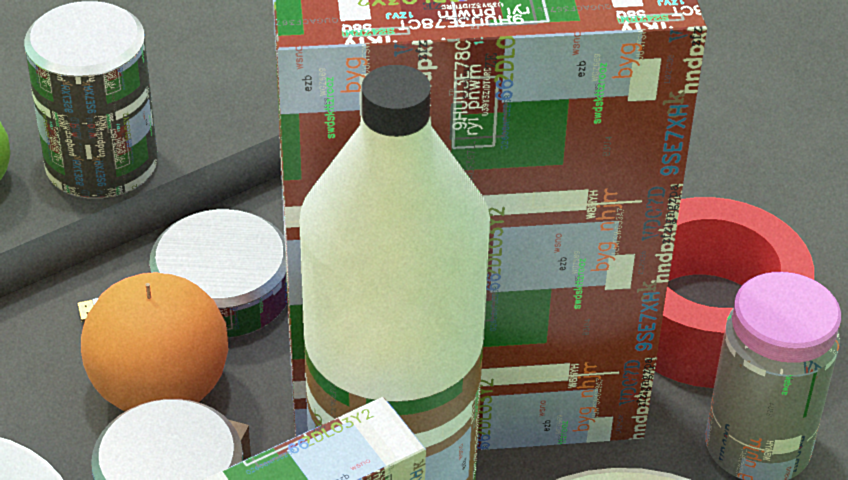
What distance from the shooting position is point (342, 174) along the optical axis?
2.702 feet

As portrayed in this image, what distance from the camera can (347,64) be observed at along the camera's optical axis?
0.852m

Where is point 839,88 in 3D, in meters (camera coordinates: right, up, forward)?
(0.292, 0.106, 1.299)

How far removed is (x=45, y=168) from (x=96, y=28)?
0.363ft

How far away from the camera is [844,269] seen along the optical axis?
45.98 inches

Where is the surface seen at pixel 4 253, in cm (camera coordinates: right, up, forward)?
(-25.6, -0.8, 113.1)

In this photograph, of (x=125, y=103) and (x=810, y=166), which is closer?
(x=125, y=103)

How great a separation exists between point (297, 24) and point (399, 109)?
92mm

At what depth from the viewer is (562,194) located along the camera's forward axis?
924mm

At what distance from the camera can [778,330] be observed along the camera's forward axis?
0.968 m

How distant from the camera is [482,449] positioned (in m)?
1.056

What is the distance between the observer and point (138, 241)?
1.175 metres

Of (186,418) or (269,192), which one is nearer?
(186,418)

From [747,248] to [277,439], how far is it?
31.2 cm

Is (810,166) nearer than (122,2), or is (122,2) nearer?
(810,166)

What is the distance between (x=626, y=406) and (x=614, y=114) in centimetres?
21.8

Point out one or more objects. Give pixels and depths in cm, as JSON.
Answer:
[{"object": "bottle", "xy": [397, 277], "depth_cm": 82.2}]

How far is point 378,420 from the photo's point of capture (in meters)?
0.829
